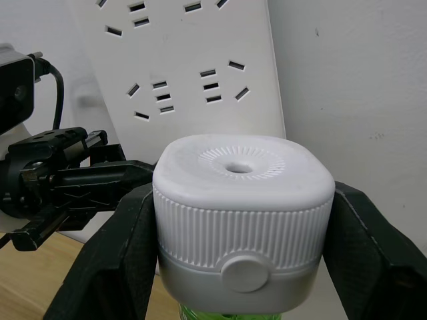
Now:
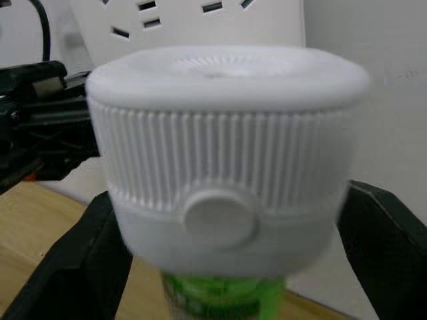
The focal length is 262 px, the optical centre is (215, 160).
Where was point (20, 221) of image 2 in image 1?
[27, 265]
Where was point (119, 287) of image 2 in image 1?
on the gripper
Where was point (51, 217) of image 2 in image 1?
[57, 260]
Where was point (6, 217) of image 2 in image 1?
[13, 262]
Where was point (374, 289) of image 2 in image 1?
on the gripper
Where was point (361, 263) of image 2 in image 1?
on the gripper
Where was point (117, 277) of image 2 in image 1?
on the gripper
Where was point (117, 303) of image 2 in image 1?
on the gripper
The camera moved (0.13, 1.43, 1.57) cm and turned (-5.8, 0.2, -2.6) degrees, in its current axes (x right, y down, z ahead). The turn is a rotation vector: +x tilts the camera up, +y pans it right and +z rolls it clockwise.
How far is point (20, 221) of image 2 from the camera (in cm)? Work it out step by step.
In image 1: (27, 265)
Lens distortion: too large to triangulate
Depth by eye ~ 38.1 cm
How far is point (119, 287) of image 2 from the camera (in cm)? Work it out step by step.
In image 1: it moves with the camera, so can't triangulate
Depth by eye ~ 7.2 cm
